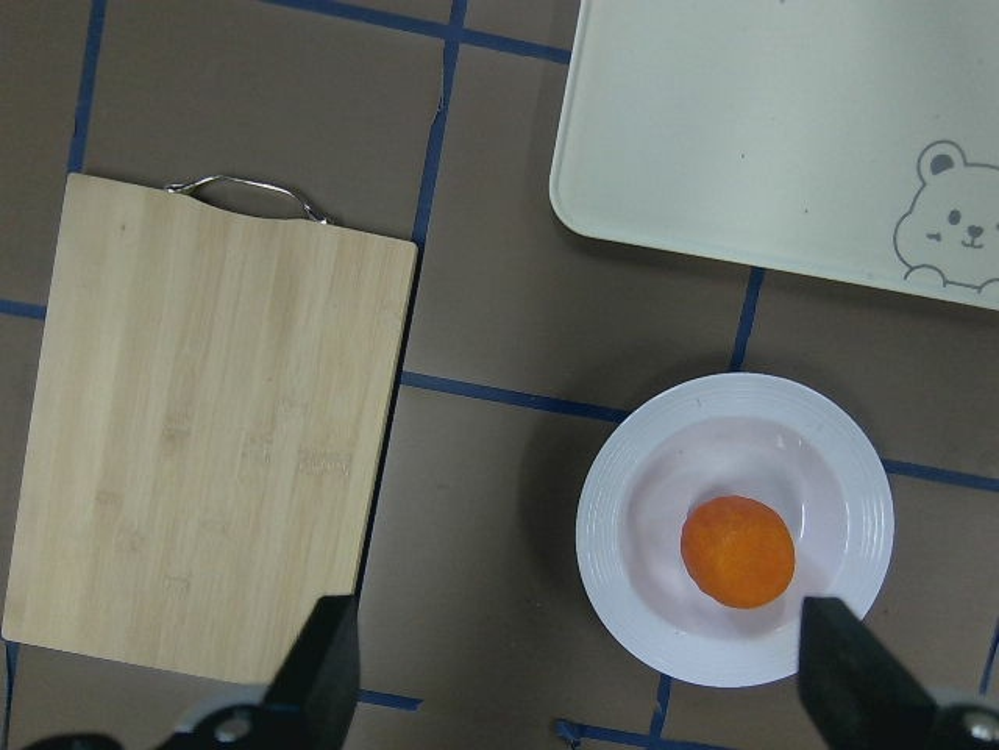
With the wrist camera held in place, toward which side should the plate at pixel (765, 438) be moved to centre it horizontally in the image?
A) right
B) left

B

Considering the gripper fingers open to 3 centimetres, is the orange at pixel (737, 546) too wide to fit between them?
A) No
B) Yes

B

Should the orange at pixel (737, 546) be moved right or left so that it lands in the horizontal middle of the photo?
A) left
B) right

A

